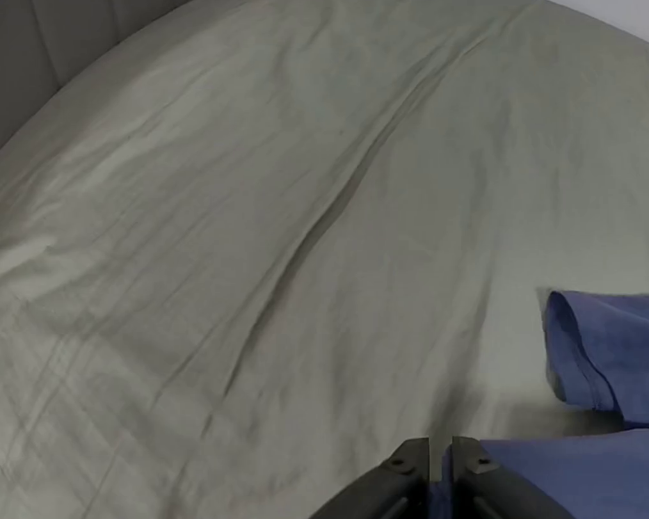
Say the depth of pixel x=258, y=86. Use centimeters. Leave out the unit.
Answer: 35.2
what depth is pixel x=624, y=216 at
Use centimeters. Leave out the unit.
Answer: 22.4
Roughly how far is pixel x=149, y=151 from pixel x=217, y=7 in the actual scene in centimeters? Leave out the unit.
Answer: 44.1
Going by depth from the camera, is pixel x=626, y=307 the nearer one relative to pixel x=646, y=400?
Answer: no
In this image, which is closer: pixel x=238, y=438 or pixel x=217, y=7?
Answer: pixel x=238, y=438
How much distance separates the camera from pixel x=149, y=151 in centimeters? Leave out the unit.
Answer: 30.9
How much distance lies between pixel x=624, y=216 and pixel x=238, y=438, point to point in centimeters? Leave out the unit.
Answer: 31.9
